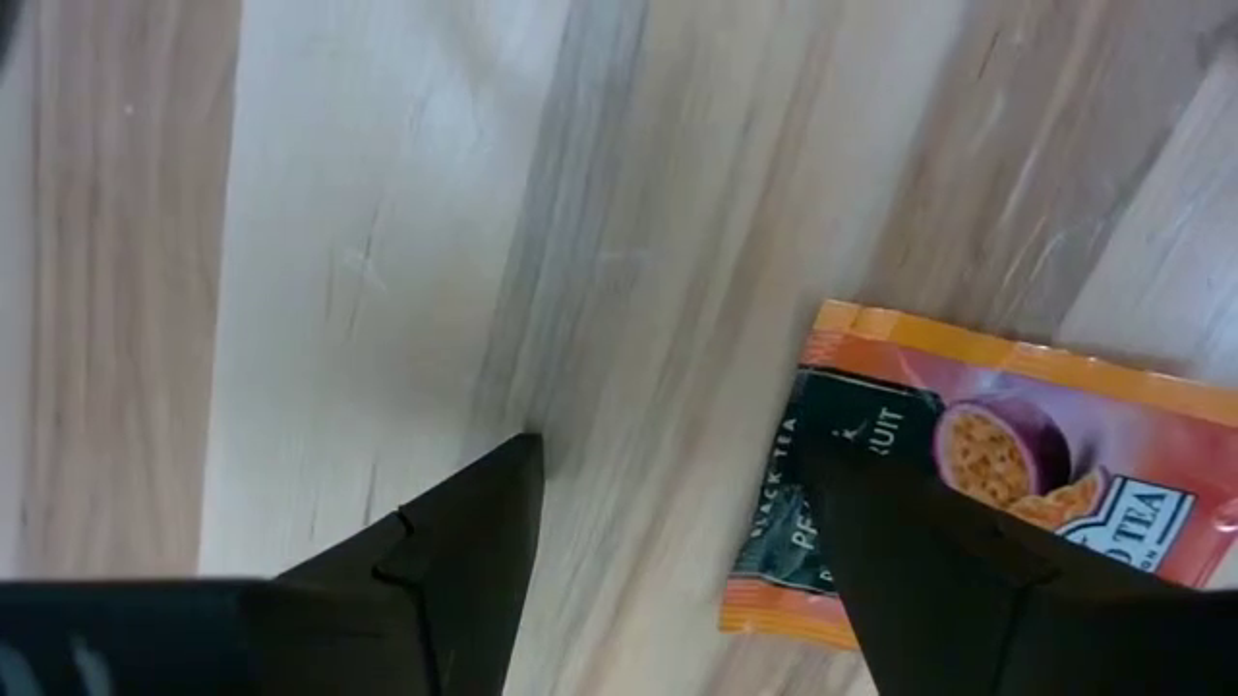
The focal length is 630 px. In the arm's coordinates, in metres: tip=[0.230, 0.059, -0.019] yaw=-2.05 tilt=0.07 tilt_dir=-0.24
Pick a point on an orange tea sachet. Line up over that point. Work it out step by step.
Orange tea sachet: pixel (991, 449)
Spot straight below the gripper: (681, 463)
Error right in the picture ~ 0.050 m
Error up in the picture ~ 0.006 m
Picture right, in the arm's axes = (cos(yaw), sin(yaw)) = (cos(-2.05), sin(-2.05)) = (-0.461, -0.887)
Picture up, in the arm's axes = (-sin(yaw), cos(yaw)) = (0.887, -0.461)
Move = error right * picture right + error up * picture up = 0.050 * (-0.461, -0.887) + 0.006 * (0.887, -0.461) = (-0.018, -0.047) m
Target = tip + move = (0.230, 0.059) + (-0.018, -0.047) = (0.212, 0.012) m
Distance to move = sqrt((-0.018)**2 + (-0.047)**2) = 0.050 m
Lined up before the move (within 0.02 m)? 0.050 >= 0.02, so no
